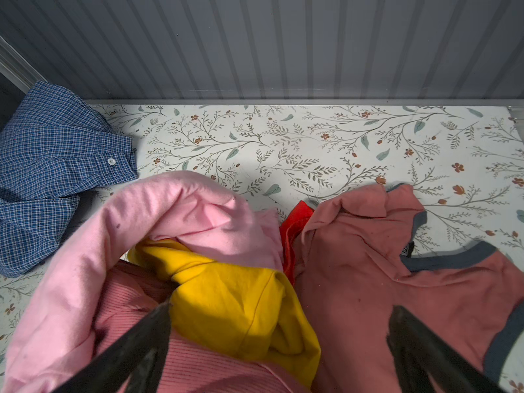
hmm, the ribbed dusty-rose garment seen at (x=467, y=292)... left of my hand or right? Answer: right
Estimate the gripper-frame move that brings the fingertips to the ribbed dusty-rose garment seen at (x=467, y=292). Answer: 21.2 centimeters to the right, then 12.0 centimeters down, then 11.0 centimeters forward
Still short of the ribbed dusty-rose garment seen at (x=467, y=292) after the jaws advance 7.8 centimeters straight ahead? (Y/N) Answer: Y
